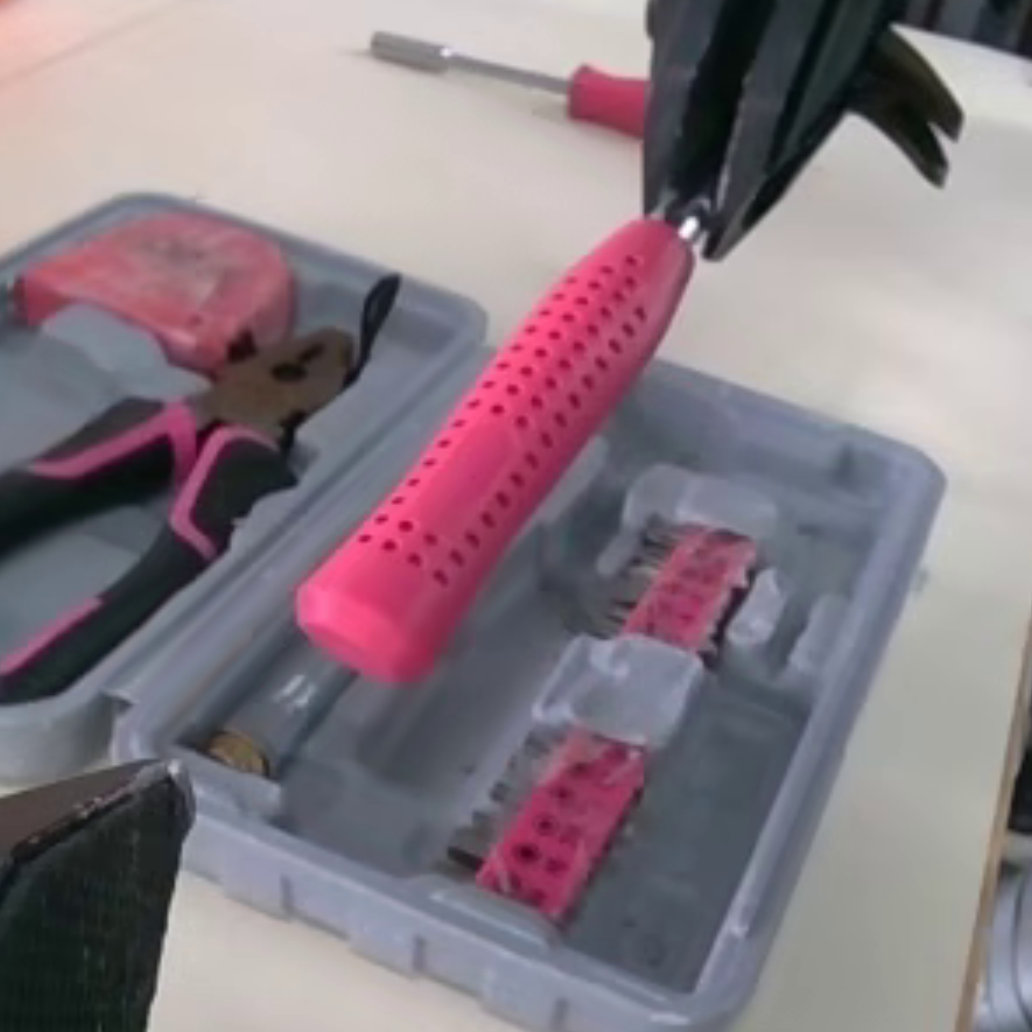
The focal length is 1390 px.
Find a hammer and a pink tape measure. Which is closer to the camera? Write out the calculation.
Hammer: at (502, 442), depth ≈ 22.2 cm
Pink tape measure: at (155, 281), depth ≈ 35.8 cm
Depths: 22.2 < 35.8
Closer to the camera: hammer
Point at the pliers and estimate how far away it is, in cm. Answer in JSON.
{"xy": [222, 488], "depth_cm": 30.2}
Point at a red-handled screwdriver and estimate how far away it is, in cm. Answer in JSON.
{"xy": [550, 82], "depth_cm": 54.8}
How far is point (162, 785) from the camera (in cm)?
9.3
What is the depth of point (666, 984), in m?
0.234
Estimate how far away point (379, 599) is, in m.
0.204
